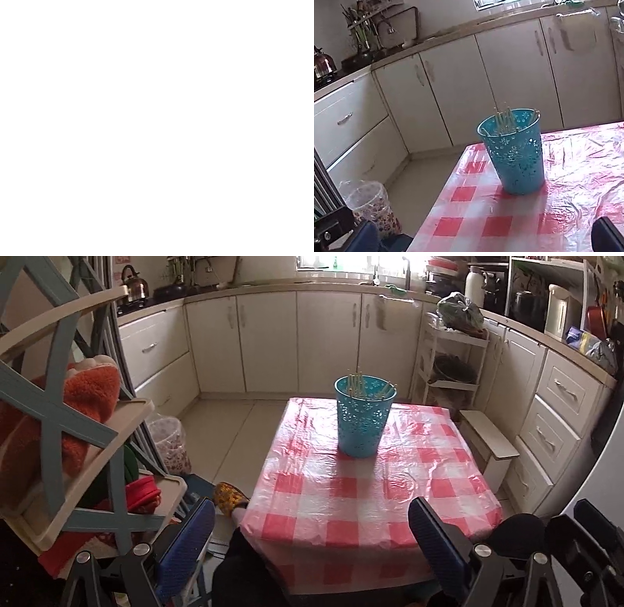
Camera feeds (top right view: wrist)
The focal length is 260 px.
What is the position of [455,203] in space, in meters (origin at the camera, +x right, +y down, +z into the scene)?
(-0.033, 0.184, 0.602)

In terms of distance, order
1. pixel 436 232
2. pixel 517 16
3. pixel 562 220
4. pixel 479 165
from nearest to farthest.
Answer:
pixel 562 220 → pixel 436 232 → pixel 479 165 → pixel 517 16

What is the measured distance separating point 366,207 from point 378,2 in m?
1.625

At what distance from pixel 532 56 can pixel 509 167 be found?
1022 millimetres

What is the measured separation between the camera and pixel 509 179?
0.548 metres

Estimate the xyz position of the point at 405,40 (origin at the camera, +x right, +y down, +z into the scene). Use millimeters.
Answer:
(-508, -682, 1972)

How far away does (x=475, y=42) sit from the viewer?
4.762 feet

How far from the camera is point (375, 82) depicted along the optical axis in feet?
5.615

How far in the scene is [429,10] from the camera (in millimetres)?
1954

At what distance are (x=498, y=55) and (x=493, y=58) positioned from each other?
0.039 metres

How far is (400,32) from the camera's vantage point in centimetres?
198.0

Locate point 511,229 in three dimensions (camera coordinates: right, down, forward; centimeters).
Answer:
(8.1, 19.8, 47.2)

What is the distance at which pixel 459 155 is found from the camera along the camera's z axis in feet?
5.877

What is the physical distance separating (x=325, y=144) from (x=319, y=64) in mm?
635

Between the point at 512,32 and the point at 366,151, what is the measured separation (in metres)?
1.109

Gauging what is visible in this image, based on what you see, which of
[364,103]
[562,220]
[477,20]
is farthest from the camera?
[477,20]

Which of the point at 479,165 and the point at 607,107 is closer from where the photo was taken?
the point at 479,165

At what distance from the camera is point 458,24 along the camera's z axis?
1951mm

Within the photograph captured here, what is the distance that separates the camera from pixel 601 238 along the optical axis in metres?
0.097

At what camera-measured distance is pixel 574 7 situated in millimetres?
1197

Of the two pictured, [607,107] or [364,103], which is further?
[364,103]

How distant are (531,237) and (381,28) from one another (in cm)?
205.8

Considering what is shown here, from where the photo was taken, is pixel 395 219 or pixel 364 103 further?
pixel 364 103
